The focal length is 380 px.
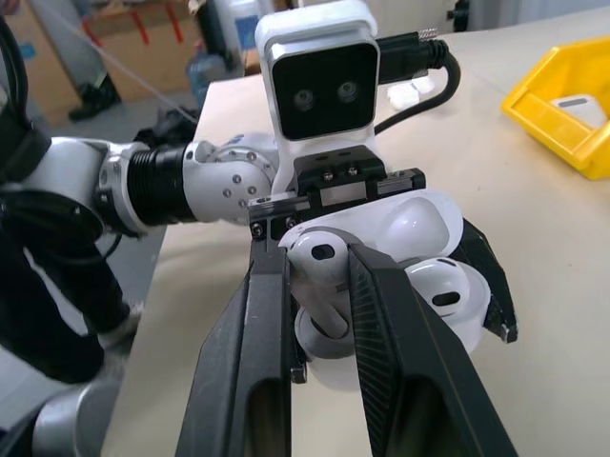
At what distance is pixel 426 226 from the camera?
0.115 metres

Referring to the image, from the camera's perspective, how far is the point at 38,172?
0.237 m

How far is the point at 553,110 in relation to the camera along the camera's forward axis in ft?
1.114

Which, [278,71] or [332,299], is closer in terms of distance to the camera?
[332,299]

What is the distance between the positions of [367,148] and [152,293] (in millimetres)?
194

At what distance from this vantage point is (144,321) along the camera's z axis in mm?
258

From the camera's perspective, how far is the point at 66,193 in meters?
0.241

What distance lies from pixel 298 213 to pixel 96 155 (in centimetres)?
17.6

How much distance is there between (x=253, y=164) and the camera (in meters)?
0.242

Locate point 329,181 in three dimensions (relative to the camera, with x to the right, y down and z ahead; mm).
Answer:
(13, -19, 156)

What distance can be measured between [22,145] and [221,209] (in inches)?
5.05

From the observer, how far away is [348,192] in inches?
6.25

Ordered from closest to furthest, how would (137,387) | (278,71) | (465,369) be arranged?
1. (465,369)
2. (278,71)
3. (137,387)

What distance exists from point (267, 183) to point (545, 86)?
0.320 meters

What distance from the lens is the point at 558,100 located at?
37.5 centimetres

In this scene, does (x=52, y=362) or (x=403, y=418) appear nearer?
(x=403, y=418)

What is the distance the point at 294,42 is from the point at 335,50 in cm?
1.6

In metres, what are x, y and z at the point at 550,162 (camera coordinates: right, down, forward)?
(0.232, -0.059, 0.342)

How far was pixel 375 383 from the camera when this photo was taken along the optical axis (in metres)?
0.070

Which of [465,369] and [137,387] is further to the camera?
[137,387]

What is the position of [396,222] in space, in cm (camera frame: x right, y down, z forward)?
(3.0, -0.1, 11.7)

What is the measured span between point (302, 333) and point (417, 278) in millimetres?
36

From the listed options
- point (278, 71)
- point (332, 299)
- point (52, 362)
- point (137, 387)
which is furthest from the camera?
point (52, 362)
